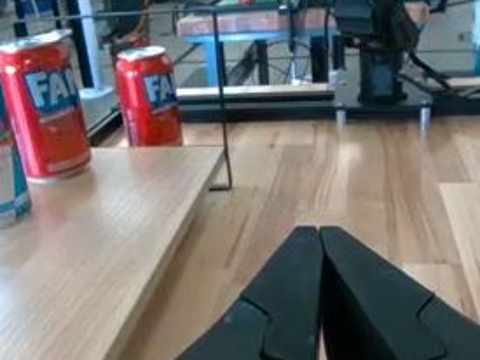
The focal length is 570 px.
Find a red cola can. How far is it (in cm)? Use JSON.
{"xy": [147, 86], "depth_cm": 63.8}
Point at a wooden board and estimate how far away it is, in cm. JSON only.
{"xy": [27, 296], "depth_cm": 34.4}
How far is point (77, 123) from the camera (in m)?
0.508
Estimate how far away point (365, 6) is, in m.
0.669
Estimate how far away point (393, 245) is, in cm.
45.2
